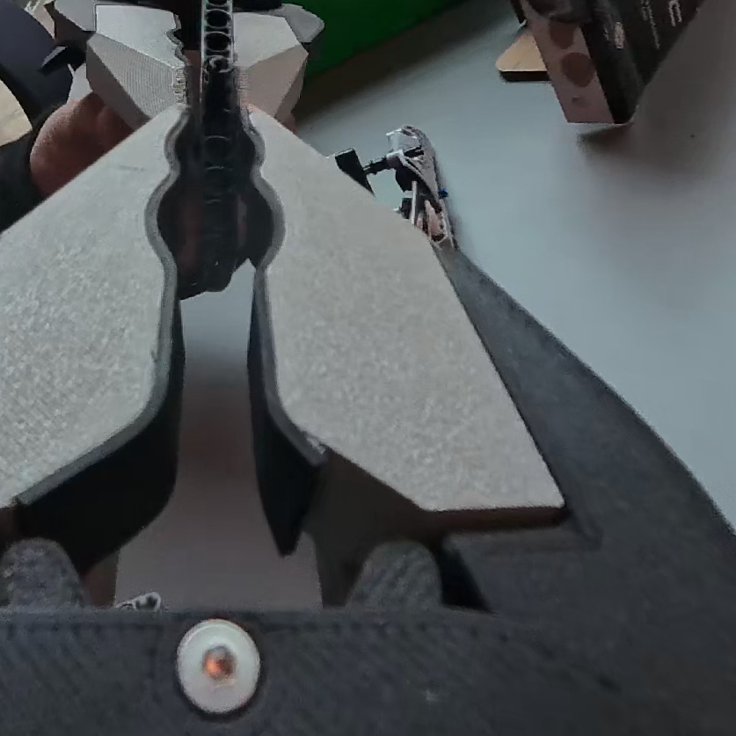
Taking depth into account, the spot at pixel column 448, row 100 and the spot at pixel column 152, row 179 are 327 millimeters apart.
The spot at pixel column 679, row 682 is at a depth of 67 millimeters.
Depth-wise, of the spot at pixel column 231, row 173 and the spot at pixel column 561, row 12, the nearer is the spot at pixel column 231, row 173.
